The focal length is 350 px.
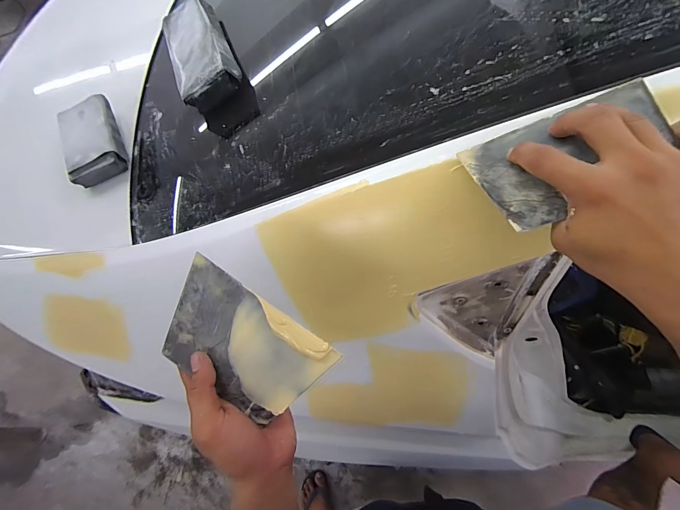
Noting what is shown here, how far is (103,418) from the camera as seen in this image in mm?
1474

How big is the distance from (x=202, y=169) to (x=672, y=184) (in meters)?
0.465

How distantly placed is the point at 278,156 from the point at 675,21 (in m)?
0.390

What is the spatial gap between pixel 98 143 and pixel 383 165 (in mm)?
429

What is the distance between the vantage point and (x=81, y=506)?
1.363m

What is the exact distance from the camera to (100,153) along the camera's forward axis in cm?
49.3

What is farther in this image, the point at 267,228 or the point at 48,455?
the point at 48,455

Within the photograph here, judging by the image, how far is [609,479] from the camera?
84.2 centimetres

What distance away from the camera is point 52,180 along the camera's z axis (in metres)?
0.794

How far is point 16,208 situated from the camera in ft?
2.250

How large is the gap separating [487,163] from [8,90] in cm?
96.4

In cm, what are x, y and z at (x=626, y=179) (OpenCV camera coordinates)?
(17.4, -4.6, 21.2)

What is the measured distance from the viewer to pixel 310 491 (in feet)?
4.269

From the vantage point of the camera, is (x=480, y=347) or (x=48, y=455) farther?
(x=48, y=455)

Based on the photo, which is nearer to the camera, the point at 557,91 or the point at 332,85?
the point at 557,91

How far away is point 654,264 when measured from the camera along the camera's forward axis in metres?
0.208

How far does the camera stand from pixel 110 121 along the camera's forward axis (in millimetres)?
544

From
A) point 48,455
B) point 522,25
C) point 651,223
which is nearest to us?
point 651,223

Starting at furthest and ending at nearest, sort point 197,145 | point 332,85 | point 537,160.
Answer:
point 197,145 > point 332,85 > point 537,160

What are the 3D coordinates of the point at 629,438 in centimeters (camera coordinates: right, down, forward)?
(86.8, 55.0, 104.4)

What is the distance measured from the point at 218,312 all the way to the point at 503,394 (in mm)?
440

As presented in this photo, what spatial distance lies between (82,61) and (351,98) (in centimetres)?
118.2

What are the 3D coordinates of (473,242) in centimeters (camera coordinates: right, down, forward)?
(13.6, -1.3, 35.4)
